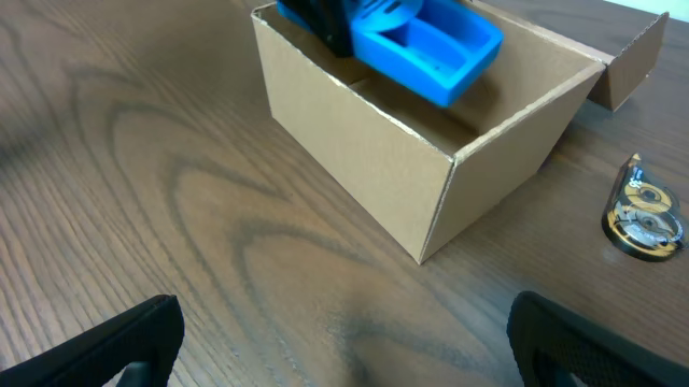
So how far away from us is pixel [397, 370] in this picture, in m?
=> 0.192
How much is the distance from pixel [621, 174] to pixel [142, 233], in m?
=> 0.365
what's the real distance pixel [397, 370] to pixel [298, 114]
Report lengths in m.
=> 0.189
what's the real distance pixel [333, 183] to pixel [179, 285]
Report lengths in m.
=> 0.130
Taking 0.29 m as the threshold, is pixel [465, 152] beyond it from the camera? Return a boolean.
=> False
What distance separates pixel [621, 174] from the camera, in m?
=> 0.270
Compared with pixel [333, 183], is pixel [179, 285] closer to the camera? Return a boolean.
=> True
